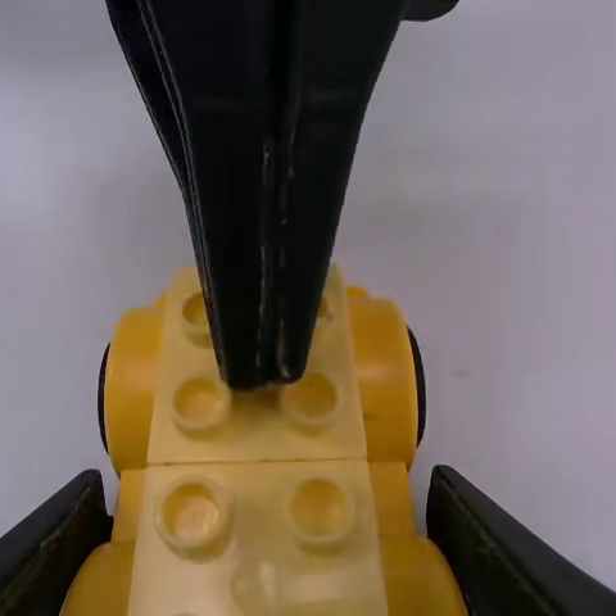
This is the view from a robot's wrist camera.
Question: How far does the block at [271, 538] lie from the point of view of this shot? Give it in cm. Format: JSON
Answer: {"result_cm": 6.5}

